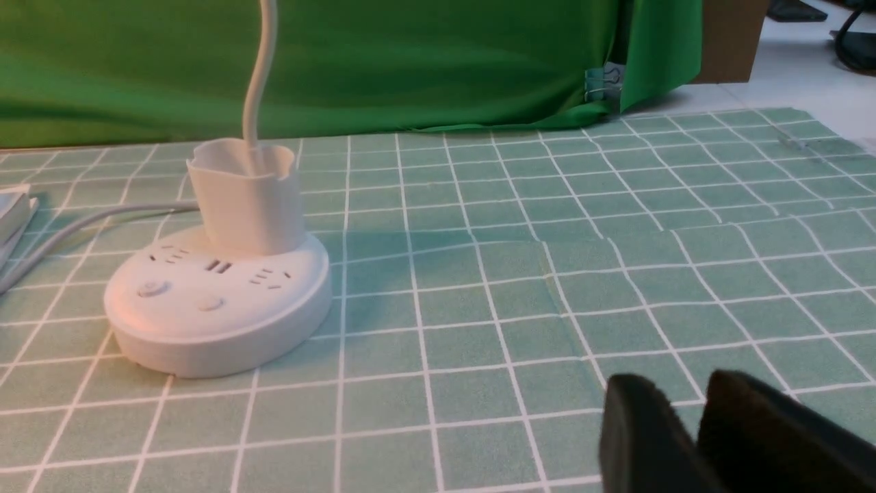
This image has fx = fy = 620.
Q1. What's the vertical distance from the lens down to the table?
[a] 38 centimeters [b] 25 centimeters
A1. b

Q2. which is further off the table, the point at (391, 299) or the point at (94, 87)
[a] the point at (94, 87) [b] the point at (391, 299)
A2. a

